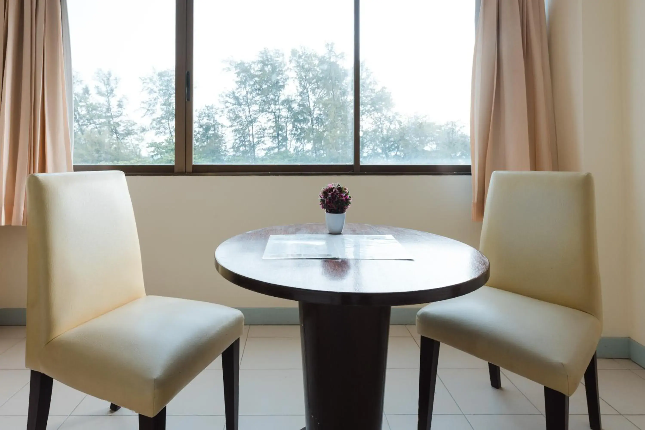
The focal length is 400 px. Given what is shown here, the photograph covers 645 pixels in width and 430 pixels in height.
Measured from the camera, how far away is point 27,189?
3.71ft

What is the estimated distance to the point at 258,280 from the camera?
3.04ft

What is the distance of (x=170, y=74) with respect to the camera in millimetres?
2525

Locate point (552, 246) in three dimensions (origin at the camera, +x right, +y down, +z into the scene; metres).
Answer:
(0.86, 0.12, 1.48)

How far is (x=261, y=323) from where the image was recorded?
8.28 feet

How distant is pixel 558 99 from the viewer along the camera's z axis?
2.34 meters

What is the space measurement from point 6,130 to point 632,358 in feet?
12.0

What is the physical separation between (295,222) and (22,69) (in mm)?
1809

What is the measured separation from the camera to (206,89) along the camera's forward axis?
99.9 inches

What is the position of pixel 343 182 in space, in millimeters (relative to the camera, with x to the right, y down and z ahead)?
(130, -204, 2498)

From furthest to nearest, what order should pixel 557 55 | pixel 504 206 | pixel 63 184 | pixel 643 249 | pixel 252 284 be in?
pixel 557 55 → pixel 643 249 → pixel 504 206 → pixel 63 184 → pixel 252 284

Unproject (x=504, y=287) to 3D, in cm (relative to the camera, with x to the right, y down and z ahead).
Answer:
(75, 30, 163)

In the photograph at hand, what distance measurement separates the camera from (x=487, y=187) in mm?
2357

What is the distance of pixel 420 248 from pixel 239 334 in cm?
71

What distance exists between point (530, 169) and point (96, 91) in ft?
8.95

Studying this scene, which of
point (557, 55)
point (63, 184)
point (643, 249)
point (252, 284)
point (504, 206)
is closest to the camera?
point (252, 284)

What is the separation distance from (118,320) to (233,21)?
2025 mm

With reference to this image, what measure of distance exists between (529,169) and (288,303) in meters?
1.65

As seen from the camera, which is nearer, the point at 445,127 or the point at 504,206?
the point at 504,206

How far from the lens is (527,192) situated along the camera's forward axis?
1578 mm

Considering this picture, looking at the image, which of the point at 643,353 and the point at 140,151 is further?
the point at 140,151

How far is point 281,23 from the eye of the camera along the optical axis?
8.29ft

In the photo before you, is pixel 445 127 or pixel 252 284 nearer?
pixel 252 284
